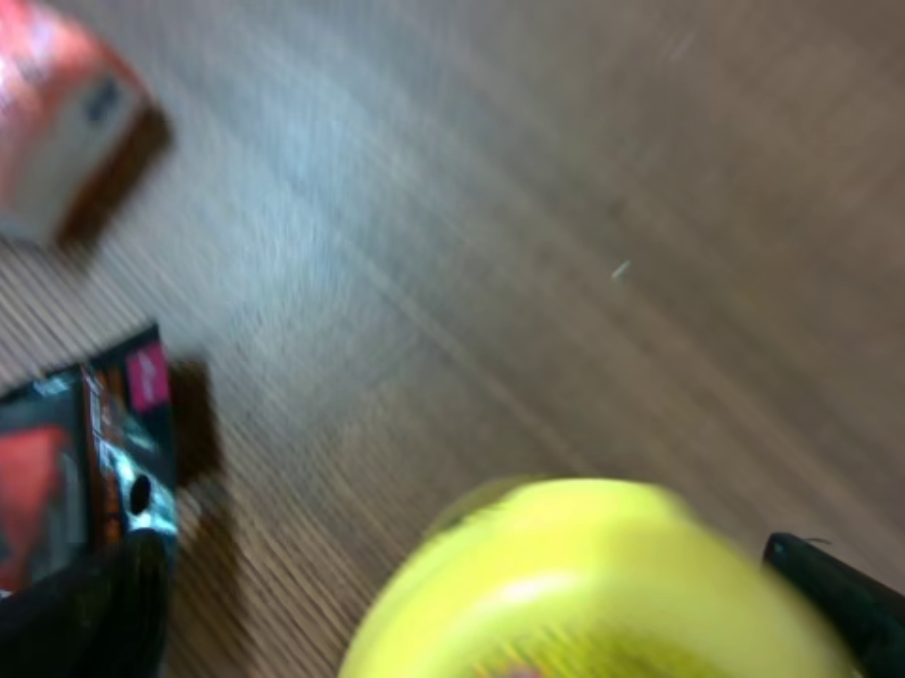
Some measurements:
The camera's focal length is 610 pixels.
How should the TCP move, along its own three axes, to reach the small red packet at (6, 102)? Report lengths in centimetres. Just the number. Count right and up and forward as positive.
(-10.7, +6.2, +7.9)
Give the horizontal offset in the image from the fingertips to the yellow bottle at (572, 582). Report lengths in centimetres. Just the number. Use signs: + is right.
+1.1
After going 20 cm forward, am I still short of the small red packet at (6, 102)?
No
